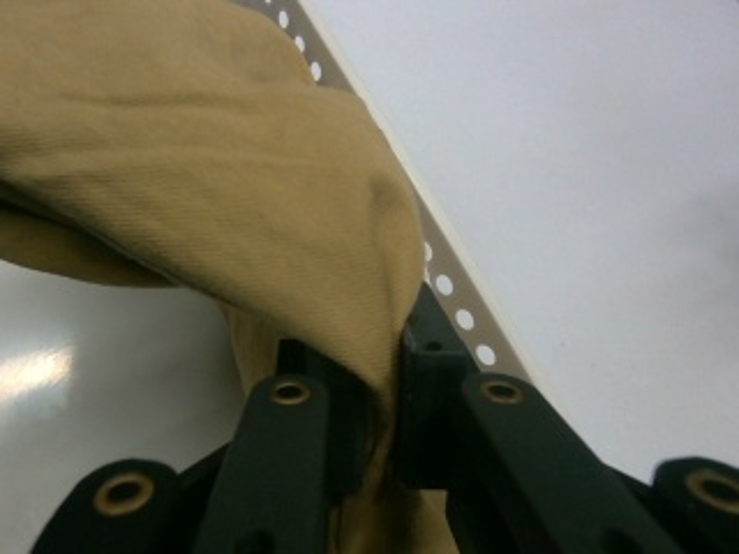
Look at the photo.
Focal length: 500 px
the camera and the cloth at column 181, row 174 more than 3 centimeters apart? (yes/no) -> Yes.
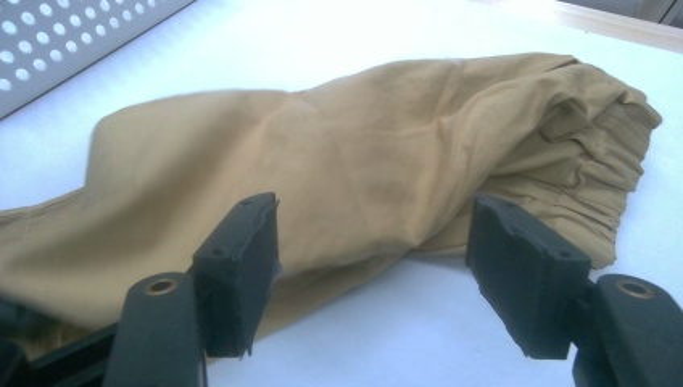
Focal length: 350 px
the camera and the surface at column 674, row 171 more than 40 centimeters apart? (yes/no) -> No.
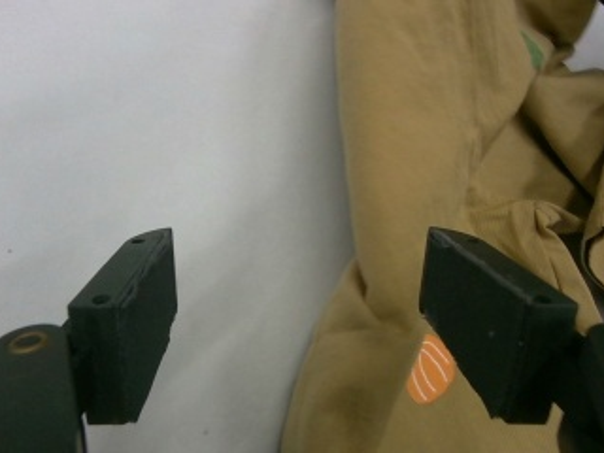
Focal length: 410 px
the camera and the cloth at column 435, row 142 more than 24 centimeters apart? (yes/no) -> No.
